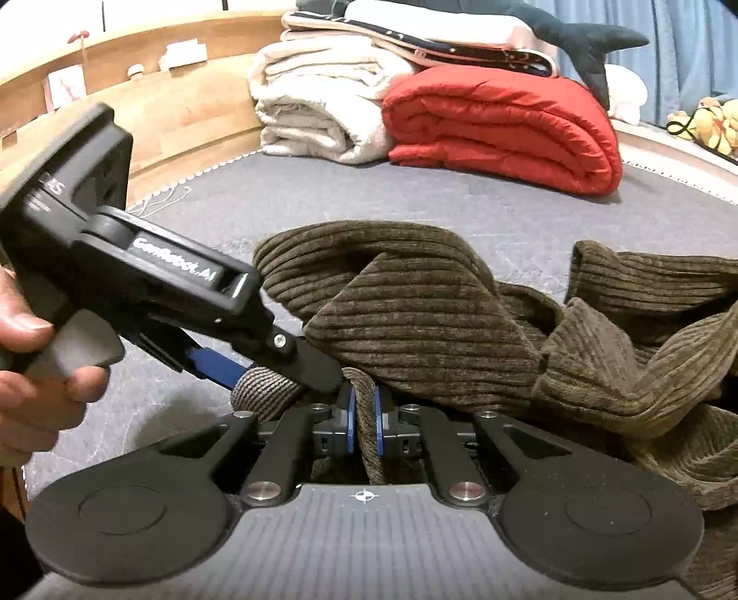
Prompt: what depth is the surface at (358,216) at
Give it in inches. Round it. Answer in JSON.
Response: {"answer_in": 26}

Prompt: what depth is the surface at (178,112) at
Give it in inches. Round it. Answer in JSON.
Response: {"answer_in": 37}

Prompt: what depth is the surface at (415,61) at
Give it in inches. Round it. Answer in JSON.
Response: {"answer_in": 32}

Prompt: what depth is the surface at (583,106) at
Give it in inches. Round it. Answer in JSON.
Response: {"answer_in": 22}

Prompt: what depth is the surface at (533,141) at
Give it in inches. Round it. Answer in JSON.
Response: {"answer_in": 25}

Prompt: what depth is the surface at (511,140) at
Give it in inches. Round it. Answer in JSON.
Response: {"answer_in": 27}

